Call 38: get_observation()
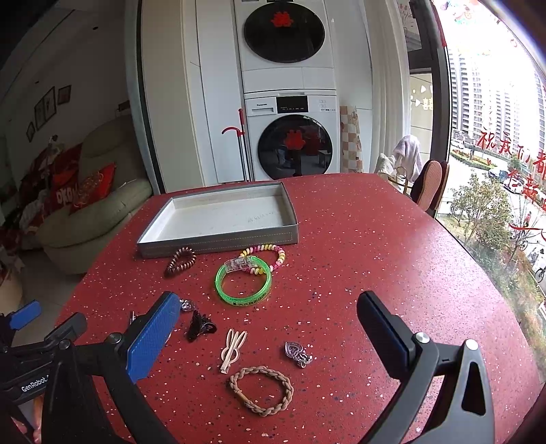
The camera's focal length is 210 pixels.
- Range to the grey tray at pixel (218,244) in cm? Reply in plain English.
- Estimated at 34.0 cm.
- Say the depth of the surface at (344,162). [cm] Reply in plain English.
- Its depth is about 138.3 cm.
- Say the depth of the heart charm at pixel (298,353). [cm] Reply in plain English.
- Its depth is about 18.6 cm.
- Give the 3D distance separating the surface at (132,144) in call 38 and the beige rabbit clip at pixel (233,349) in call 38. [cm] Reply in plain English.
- I'd say 166.3 cm.
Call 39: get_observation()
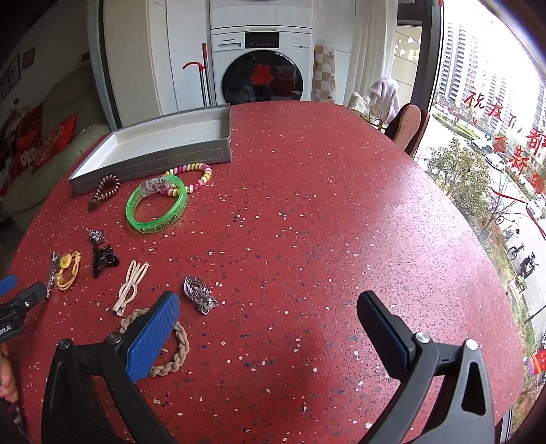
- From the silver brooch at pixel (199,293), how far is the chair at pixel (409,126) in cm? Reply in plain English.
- ~87.7 cm
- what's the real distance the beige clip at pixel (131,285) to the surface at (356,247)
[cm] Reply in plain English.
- Around 20.7 cm.
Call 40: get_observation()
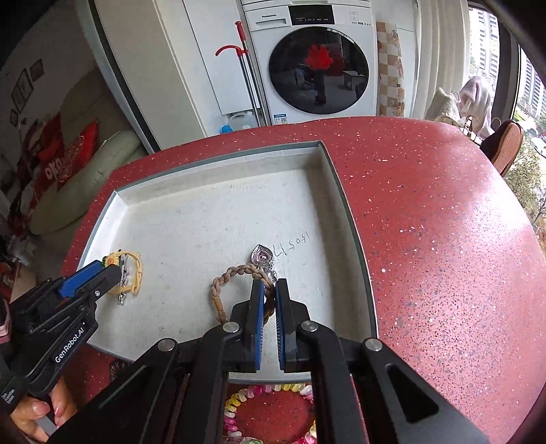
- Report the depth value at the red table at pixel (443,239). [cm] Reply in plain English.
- Close to 14.8 cm.
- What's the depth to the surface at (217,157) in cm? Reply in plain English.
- 22.1 cm, roughly.
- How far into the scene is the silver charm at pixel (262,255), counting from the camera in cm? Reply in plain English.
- I'd say 16.8 cm.
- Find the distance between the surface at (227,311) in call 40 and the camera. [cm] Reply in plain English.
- About 15.2 cm.
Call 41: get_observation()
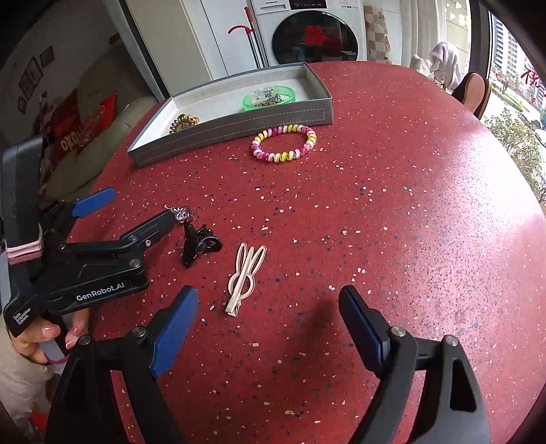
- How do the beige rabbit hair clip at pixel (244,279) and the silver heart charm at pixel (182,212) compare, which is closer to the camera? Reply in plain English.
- Should be the beige rabbit hair clip.
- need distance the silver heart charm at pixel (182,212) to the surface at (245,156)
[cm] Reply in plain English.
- Just about 9.2 cm.
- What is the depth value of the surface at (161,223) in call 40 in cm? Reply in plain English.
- About 22.8 cm from the camera.
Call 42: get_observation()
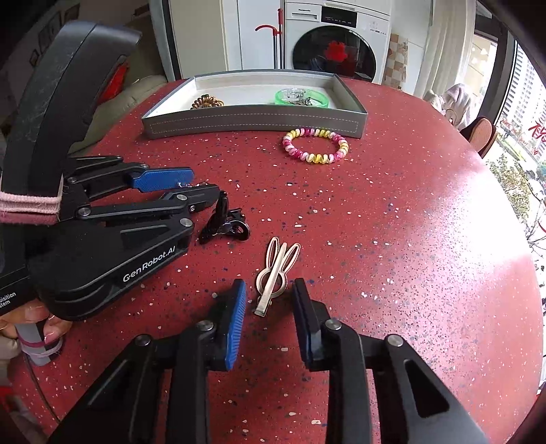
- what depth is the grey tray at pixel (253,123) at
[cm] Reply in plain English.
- About 22.6 cm from the camera.
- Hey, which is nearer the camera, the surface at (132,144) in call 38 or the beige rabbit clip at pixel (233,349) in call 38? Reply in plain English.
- Pretty sure it's the beige rabbit clip at pixel (233,349) in call 38.
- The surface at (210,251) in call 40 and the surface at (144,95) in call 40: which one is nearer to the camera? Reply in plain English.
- The surface at (210,251) in call 40 is the nearer one.
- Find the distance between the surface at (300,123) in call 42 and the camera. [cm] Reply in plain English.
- It's about 22.1 cm away.
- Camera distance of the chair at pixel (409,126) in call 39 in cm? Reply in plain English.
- 59.4 cm, roughly.
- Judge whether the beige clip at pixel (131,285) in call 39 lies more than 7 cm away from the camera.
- Yes.
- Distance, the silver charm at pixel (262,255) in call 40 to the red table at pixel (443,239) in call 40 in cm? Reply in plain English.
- That's roughly 17.5 cm.
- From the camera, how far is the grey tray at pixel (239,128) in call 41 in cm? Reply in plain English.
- Somewhere near 23.1 cm.
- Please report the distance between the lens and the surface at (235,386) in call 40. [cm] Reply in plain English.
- The surface at (235,386) in call 40 sits about 12.1 cm away.
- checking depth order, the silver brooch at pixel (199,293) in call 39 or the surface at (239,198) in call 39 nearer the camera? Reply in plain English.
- Should be the silver brooch at pixel (199,293) in call 39.
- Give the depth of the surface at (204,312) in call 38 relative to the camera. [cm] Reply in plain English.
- About 24.7 cm.
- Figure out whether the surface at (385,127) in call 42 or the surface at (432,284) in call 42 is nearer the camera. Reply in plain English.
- The closer one is the surface at (432,284) in call 42.
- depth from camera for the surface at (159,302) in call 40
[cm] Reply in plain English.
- It's roughly 16.7 cm from the lens.
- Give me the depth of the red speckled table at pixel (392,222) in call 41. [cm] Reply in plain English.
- Depth: 14.5 cm.
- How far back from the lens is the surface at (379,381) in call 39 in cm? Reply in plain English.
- 10.3 cm.
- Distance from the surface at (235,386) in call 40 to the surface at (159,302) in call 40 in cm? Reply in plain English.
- My estimate is 10.0 cm.
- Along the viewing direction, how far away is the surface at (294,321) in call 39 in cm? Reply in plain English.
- I'd estimate 13.9 cm.
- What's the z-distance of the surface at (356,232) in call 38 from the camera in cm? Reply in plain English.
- 36.0 cm.
